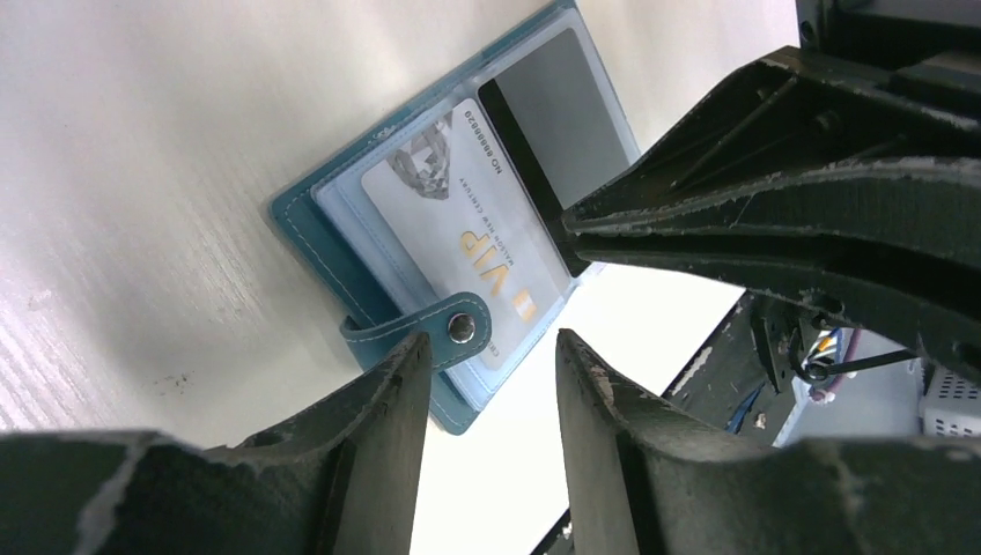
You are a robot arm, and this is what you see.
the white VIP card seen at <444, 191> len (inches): 3.3
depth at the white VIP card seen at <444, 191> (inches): 6.6
